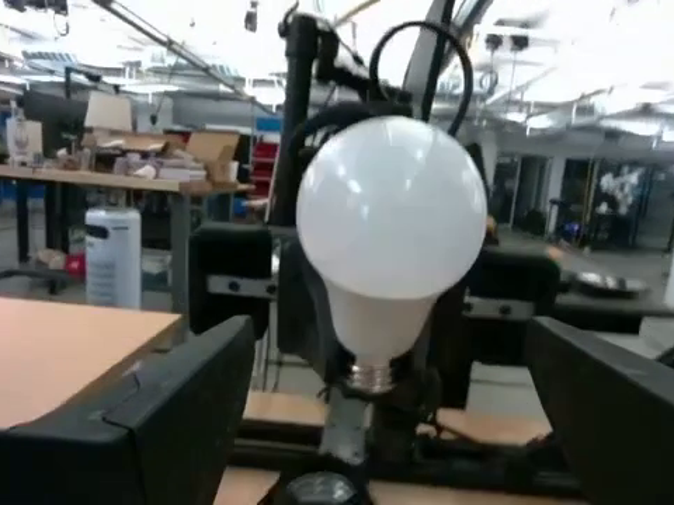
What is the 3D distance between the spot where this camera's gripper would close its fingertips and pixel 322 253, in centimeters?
3.8

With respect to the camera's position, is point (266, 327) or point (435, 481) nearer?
point (266, 327)

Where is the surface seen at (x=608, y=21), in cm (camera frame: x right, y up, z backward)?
(273.8, 232.8, -447.4)

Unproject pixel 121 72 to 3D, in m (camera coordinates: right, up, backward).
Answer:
(-2.505, 2.099, -5.352)

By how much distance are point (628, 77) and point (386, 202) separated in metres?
5.877

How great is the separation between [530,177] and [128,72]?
15.683 ft

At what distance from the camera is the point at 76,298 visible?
284.1 cm

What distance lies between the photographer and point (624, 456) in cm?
7.3

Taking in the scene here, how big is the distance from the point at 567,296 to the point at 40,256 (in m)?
3.021

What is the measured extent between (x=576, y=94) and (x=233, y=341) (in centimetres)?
576.7

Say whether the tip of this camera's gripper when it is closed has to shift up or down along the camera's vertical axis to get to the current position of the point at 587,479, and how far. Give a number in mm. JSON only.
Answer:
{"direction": "down", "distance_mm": 22}

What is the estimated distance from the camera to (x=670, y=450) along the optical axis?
0.064 m

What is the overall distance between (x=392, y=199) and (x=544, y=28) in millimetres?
5604

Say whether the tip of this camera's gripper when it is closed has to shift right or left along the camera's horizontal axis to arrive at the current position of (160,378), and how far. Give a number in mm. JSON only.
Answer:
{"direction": "left", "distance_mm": 42}

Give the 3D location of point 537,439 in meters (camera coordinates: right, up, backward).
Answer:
(0.226, -0.212, -0.502)

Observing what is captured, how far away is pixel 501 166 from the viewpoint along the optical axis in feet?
16.795

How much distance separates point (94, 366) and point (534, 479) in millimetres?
647

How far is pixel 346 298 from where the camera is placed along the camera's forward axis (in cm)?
14.1

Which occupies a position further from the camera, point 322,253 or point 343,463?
point 343,463

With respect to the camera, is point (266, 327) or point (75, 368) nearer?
point (266, 327)

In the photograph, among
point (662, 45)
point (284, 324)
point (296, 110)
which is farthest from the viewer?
point (662, 45)

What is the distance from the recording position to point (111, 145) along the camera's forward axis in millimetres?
2405

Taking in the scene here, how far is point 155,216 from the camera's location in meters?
2.658

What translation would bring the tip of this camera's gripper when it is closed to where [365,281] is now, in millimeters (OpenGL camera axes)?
(-5, 12, -23)

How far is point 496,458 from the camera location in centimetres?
51.8

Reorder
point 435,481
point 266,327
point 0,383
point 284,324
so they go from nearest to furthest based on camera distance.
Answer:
1. point 284,324
2. point 266,327
3. point 435,481
4. point 0,383

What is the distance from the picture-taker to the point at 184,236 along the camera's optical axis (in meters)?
2.327
